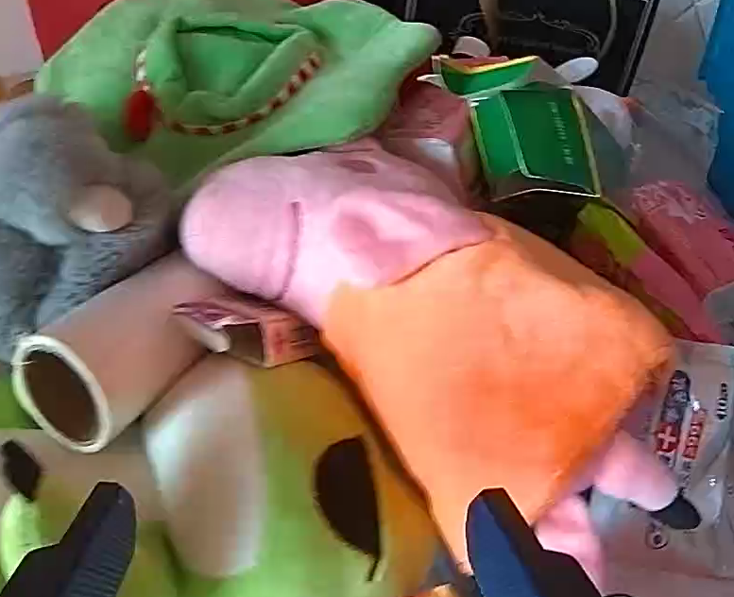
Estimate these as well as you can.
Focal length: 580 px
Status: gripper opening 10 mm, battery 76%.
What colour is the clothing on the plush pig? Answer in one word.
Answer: Orange
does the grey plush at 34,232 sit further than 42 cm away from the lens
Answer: no
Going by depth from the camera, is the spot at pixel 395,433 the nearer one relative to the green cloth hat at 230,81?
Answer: yes
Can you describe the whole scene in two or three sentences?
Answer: A cluttered pile of soft toys and packaging fills the view, with a plush pig lying across the middle. Around it are other plush items, a cardboard tube, small boxes and plastic packets. Two dark gripper fingers reach in from the bottom edge.
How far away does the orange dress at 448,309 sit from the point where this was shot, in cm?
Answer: approximately 16.7 cm
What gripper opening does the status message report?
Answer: The gripper opening is reported as 10 mm.
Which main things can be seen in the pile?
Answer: Plush toys, a cardboard tube, small boxes, plastic packets
